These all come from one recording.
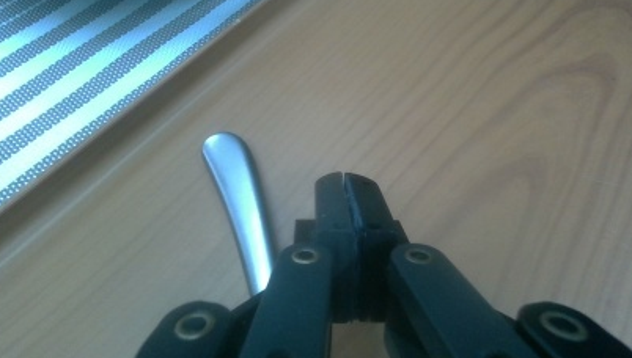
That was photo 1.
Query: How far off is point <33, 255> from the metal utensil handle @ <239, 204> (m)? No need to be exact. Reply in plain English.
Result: About 0.08m, straight-line.
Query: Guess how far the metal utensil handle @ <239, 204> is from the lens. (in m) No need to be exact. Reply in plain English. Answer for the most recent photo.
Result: 0.13m.
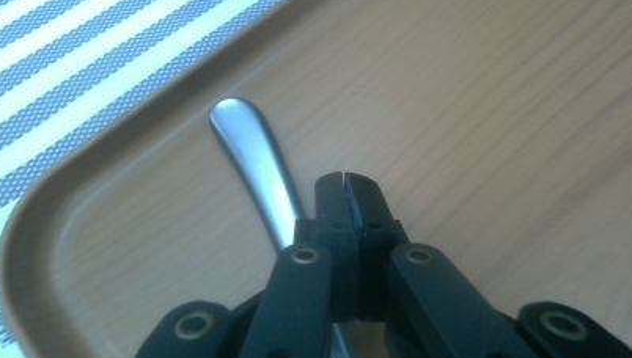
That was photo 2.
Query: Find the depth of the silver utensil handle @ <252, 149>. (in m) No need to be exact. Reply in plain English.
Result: Somewhere near 0.11m.
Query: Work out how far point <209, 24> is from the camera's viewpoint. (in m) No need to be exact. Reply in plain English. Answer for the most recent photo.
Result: The depth is 0.15m.
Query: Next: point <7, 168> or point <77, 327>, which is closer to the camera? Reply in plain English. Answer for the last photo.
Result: Point <77, 327> is closer to the camera.
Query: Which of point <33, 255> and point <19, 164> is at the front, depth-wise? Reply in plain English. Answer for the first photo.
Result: Point <33, 255> is nearer the lens.
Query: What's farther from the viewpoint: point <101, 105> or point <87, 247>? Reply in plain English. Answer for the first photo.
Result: Point <101, 105> is the more distant one.
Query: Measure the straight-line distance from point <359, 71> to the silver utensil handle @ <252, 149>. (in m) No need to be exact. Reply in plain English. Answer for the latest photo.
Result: My estimate is 0.06m.
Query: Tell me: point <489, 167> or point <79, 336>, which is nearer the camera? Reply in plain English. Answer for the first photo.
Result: Point <79, 336> is nearer.
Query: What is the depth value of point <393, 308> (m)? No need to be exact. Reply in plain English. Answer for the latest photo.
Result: Around 0.07m.
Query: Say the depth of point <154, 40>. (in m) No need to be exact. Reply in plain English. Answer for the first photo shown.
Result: It's about 0.17m away.
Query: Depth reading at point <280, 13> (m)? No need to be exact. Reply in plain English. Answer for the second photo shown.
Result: About 0.14m.
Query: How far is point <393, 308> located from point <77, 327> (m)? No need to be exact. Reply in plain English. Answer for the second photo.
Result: My estimate is 0.10m.
